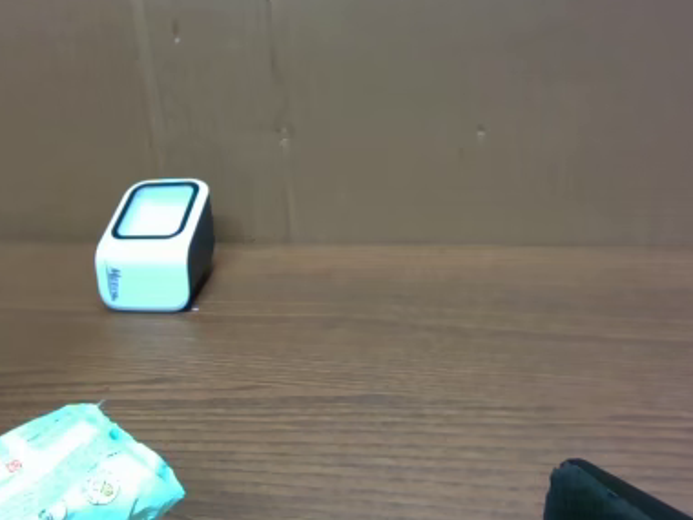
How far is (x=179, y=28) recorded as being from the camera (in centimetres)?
57.2

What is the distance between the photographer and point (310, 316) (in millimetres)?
503

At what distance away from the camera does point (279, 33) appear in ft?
1.844

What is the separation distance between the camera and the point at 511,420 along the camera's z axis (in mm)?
381

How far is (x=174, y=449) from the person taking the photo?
0.359 m

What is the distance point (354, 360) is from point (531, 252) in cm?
24.3

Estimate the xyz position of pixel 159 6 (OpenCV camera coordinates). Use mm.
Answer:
(-184, -250, 565)

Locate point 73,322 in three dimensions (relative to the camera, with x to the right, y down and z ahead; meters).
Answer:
(-0.248, 0.056, 0.511)

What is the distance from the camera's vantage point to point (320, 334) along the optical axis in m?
0.478

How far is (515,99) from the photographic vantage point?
560 millimetres

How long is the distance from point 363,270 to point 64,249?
1.186 ft

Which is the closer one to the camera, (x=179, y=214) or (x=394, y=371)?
(x=394, y=371)

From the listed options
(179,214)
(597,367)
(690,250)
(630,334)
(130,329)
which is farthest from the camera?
(690,250)

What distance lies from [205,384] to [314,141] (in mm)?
286

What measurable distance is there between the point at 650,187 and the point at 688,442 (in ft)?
0.930

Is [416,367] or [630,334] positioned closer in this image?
[416,367]

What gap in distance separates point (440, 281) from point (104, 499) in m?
0.393

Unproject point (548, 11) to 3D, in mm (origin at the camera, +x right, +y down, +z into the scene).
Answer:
(167, -209, 527)

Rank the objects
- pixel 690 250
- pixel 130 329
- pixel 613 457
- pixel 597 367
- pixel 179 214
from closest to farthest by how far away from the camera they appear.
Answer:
pixel 613 457
pixel 597 367
pixel 130 329
pixel 179 214
pixel 690 250

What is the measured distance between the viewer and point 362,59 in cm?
56.2

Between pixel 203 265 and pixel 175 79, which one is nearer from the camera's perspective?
pixel 203 265

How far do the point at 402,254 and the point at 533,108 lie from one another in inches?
7.06

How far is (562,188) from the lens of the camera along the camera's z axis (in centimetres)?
58.6
